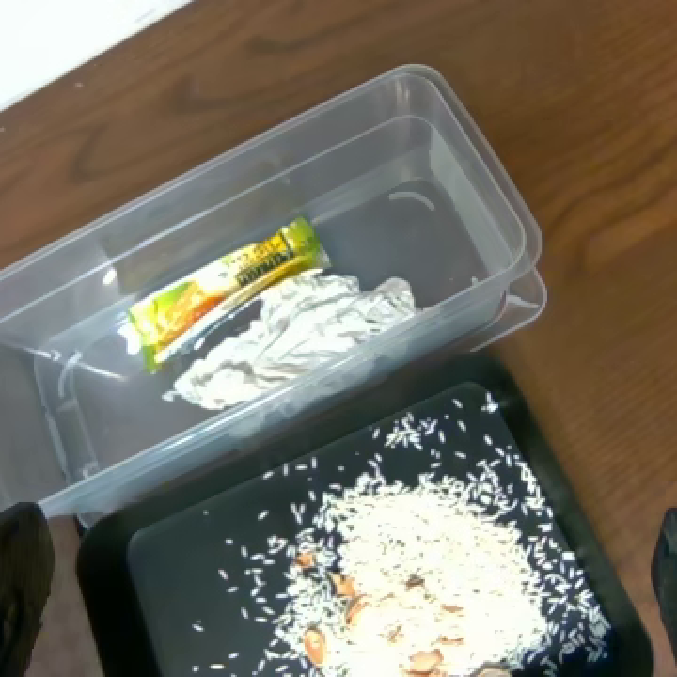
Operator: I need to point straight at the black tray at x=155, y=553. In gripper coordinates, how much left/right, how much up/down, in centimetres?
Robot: 11.8 left, 20.8 down
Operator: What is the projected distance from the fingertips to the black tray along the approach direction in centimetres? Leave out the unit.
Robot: 21.4
